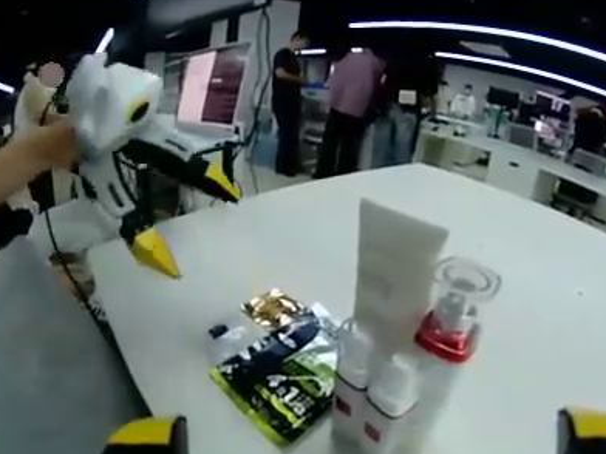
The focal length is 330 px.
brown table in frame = 0.
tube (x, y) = <396, 275>
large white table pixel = <561, 352>
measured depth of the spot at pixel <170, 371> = 29.3 centimeters.
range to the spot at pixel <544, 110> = 336.8 centimeters.
